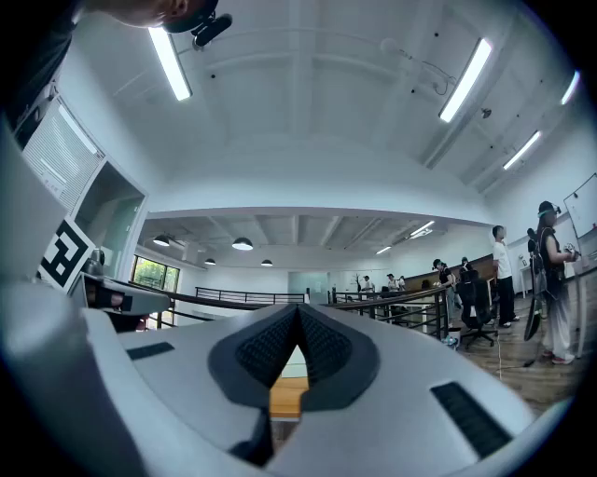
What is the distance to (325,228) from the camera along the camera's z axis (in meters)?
5.83

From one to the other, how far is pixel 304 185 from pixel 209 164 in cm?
168.4

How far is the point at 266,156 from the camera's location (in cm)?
208.2

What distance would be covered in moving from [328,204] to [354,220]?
367.7 cm

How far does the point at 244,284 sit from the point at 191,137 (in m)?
6.32

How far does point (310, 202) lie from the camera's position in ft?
5.80

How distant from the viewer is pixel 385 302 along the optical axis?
138.6cm

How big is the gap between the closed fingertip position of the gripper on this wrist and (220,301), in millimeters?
1669

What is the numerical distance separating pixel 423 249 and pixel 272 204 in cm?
641.8

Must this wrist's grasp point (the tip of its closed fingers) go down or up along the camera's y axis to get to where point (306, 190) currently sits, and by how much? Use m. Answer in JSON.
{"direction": "up", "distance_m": 0.655}

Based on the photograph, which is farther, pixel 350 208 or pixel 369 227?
pixel 369 227

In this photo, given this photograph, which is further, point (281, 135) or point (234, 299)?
point (234, 299)

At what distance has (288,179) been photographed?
1.91 meters

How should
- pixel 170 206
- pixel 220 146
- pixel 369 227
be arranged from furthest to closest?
pixel 369 227
pixel 220 146
pixel 170 206

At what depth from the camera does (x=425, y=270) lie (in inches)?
177.75

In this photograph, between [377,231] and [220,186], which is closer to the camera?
[220,186]

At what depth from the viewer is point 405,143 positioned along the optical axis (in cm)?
209.3

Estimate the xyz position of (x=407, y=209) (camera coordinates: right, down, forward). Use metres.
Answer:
(1.641, -0.393, 1.804)

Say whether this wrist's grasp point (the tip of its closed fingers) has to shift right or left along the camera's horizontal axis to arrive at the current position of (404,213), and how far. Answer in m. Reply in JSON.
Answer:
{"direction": "right", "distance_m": 1.583}

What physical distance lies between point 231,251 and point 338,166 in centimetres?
668.2

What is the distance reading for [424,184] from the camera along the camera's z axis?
6.796ft

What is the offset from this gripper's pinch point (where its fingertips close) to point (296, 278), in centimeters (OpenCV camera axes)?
(-13.4, 217.0, 692.3)

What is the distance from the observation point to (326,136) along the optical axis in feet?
7.40

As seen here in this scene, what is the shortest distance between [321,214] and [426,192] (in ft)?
6.93

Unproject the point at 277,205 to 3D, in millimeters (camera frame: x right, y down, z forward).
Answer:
(-270, -374, 1736)

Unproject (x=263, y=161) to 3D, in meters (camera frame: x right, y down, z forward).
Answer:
(-0.559, -1.162, 2.037)

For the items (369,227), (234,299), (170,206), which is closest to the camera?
(170,206)
